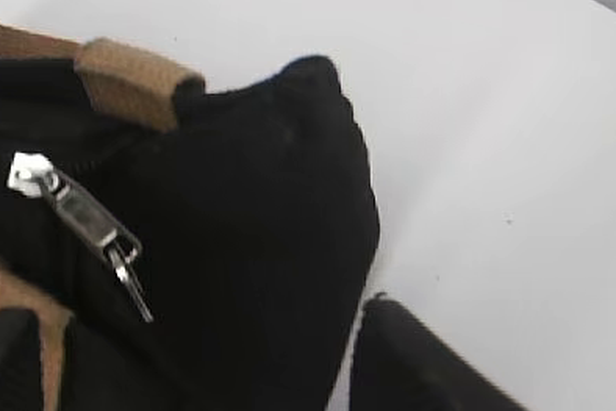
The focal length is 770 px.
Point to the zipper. [86, 222]
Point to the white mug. White mug not found.
